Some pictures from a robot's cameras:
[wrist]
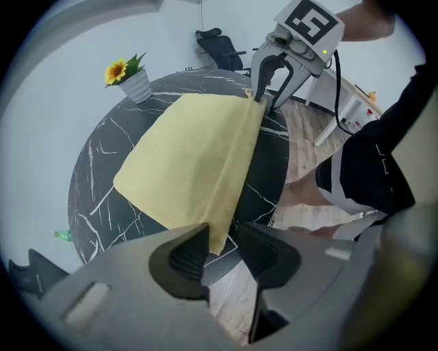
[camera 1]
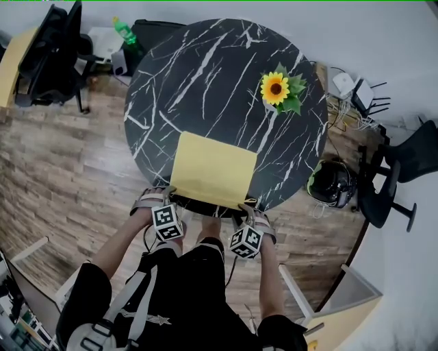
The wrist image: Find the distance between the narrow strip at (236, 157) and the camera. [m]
~0.133 meters
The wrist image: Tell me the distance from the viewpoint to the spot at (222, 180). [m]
~0.125 meters
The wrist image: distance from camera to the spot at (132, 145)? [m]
~0.178 meters
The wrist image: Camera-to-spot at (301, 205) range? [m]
~0.717 meters
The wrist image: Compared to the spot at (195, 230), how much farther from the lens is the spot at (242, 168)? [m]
~0.052 meters
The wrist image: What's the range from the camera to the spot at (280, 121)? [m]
~0.164 meters
